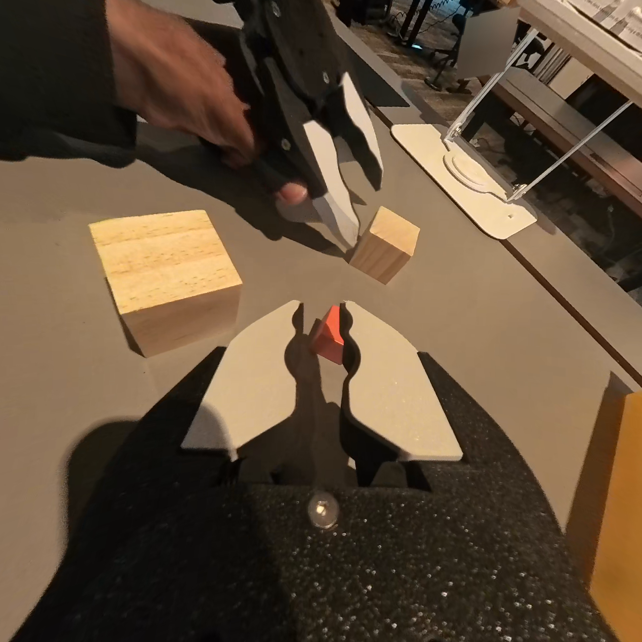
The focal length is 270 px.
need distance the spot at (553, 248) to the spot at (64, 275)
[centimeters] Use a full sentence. The direct distance between the spot at (553, 248) and the spot at (64, 275) works out to 54.0 centimeters.
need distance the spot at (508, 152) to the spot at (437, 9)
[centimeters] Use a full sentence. The direct distance between the spot at (508, 152) and the spot at (437, 9) works out to 471.6 centimeters.
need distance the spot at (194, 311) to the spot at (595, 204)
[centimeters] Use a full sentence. The direct distance between the spot at (194, 311) and the spot at (595, 204) works out to 177.9 centimeters.
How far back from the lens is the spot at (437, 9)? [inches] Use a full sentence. The camera sees the spot at (437, 9) at a depth of 166.4 inches.
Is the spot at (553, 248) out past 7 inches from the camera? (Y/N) Y
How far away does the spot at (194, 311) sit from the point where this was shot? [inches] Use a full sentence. The spot at (194, 311) appears at a camera distance of 5.2 inches.
